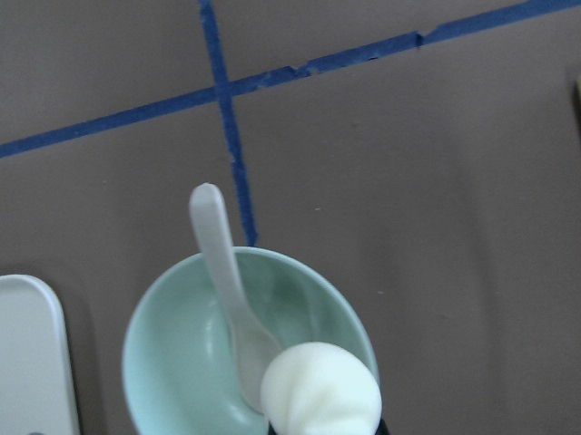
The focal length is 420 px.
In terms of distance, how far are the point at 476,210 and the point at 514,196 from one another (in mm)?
22

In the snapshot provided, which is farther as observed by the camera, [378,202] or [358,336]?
[378,202]

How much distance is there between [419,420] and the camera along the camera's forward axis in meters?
0.250

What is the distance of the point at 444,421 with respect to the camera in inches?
9.74

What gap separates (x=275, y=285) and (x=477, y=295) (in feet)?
0.386

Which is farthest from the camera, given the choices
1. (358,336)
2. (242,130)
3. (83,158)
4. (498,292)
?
(83,158)

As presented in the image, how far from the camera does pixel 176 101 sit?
0.926 ft

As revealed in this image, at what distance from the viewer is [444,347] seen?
0.812 ft

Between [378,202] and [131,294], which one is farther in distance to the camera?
[131,294]

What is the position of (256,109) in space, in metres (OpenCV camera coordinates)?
(-0.023, -0.069, 0.271)

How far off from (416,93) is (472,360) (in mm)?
160

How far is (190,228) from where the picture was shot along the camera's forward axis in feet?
0.920

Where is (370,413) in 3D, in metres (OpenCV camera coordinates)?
(0.028, 0.071, 0.150)

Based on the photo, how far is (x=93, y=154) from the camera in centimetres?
29.6

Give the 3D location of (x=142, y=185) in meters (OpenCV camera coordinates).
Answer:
(-0.103, -0.021, 0.288)

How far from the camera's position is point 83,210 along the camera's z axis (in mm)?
297

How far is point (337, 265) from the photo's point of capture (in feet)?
0.854

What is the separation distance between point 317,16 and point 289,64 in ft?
0.111

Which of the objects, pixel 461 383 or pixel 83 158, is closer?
pixel 461 383

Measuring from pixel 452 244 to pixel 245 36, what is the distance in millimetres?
184

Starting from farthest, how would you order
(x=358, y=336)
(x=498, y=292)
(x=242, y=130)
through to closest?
(x=242, y=130)
(x=498, y=292)
(x=358, y=336)

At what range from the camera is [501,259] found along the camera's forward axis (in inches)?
9.49
